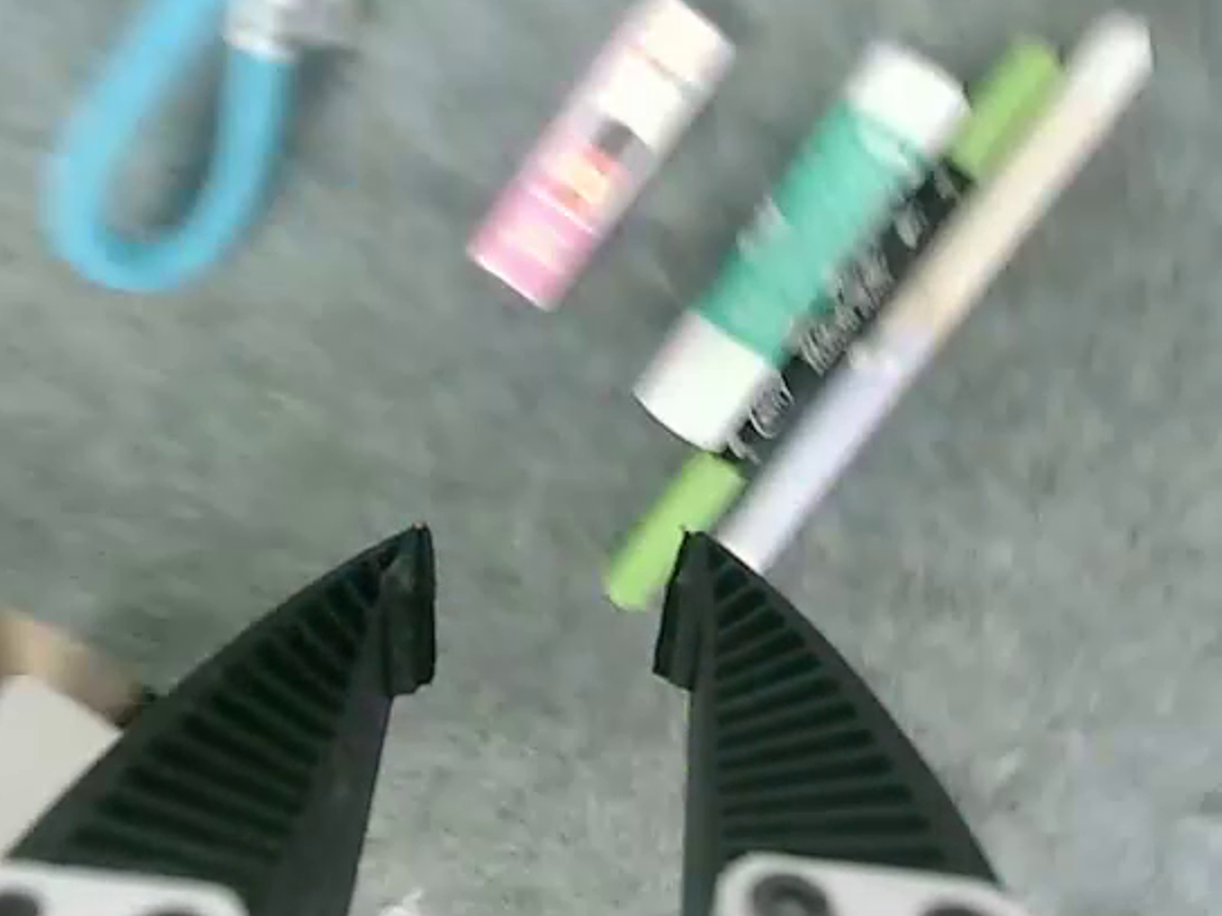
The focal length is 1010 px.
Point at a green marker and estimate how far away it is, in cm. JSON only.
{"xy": [1013, 95], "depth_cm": 19.7}
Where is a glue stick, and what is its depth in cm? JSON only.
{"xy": [869, 151], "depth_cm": 18.6}
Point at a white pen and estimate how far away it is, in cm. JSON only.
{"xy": [1110, 68], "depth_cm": 19.7}
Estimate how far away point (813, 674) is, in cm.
10.4
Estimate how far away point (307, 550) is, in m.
0.224
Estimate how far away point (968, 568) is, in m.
0.239
